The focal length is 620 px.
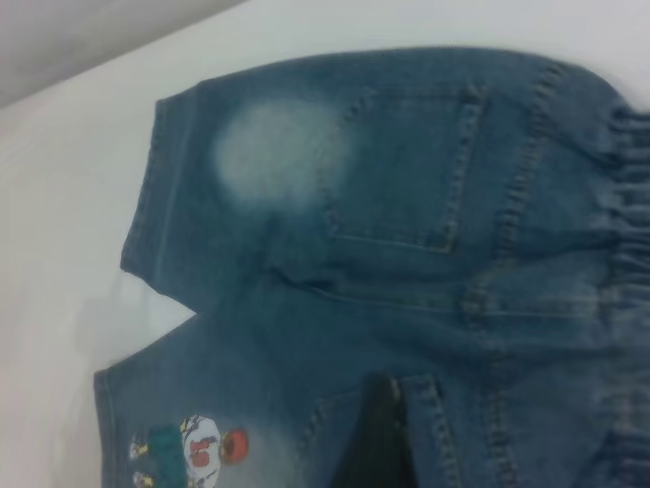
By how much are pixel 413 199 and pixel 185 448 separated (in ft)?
0.951

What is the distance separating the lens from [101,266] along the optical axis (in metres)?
0.670

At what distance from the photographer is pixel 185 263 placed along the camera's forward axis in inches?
22.60

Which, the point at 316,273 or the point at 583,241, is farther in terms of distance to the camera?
the point at 316,273

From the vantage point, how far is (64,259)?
0.719 metres

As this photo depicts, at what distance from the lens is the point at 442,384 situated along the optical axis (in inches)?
15.49

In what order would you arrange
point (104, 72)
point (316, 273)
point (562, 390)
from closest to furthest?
point (562, 390) → point (316, 273) → point (104, 72)

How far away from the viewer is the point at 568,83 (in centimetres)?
40.0

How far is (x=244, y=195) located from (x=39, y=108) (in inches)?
17.60

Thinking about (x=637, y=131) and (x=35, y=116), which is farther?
(x=35, y=116)

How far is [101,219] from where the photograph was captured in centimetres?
68.8

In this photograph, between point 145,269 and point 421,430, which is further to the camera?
point 145,269

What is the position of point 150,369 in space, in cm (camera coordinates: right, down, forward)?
(-16.0, 11.3, 58.8)

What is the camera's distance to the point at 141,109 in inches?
26.91

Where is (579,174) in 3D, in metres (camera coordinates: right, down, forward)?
(0.159, -0.046, 0.381)

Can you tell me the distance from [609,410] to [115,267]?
0.494 metres

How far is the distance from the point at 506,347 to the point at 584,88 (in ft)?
0.560

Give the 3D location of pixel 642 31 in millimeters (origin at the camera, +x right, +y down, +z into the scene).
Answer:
(199, -135, 384)

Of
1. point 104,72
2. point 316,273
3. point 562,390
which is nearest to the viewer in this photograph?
point 562,390

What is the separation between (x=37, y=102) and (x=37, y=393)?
390 mm

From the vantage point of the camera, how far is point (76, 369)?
66.3cm

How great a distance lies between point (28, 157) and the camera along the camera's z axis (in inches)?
32.39

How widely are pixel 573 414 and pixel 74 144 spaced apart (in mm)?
637
